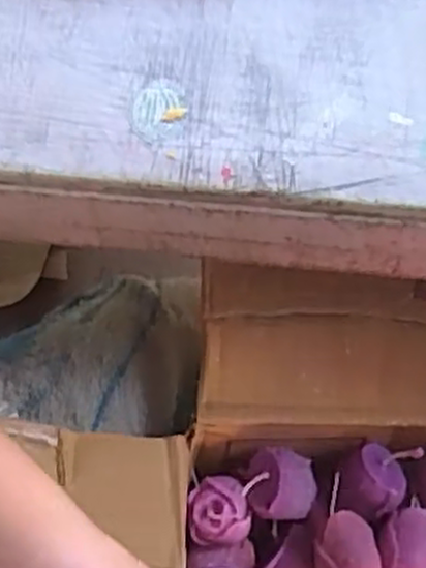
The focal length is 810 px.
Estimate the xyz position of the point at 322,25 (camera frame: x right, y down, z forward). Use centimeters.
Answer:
(5.7, -13.5, 41.9)

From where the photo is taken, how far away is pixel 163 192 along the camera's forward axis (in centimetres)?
35.8

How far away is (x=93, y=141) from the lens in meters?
0.368

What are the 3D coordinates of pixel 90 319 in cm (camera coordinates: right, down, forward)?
(-7.7, 2.2, 51.1)

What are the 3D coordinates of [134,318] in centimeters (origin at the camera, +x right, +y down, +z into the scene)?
(-4.8, 2.1, 50.5)

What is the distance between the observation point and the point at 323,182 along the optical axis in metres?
0.360

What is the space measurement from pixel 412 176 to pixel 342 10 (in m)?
0.119

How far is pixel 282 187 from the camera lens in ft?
1.173

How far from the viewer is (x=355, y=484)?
1.511 feet

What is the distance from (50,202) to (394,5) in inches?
8.54

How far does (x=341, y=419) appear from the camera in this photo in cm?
45.8

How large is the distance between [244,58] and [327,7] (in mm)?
64

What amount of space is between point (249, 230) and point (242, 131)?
1.85 inches

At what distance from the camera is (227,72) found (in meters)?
0.394

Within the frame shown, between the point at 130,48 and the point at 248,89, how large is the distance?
64 millimetres

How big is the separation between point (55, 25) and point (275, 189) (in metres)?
0.150

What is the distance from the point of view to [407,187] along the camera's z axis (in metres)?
0.357

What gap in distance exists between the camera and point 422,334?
0.462m
